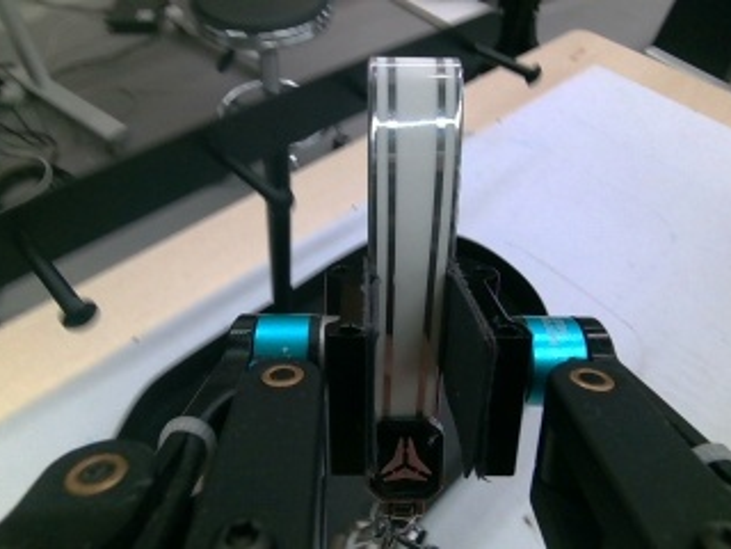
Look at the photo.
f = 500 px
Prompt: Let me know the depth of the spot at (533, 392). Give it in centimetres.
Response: Roughly 7.8 centimetres from the viewpoint.

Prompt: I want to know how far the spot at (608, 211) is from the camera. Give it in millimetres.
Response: 438 millimetres.

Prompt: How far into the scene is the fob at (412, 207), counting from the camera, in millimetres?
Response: Somewhere near 89 millimetres.

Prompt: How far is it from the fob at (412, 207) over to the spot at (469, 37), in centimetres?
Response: That's roughly 17.9 centimetres.

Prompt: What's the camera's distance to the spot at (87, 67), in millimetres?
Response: It's 1691 millimetres away.

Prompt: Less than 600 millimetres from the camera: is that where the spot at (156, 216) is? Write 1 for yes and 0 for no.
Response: 0

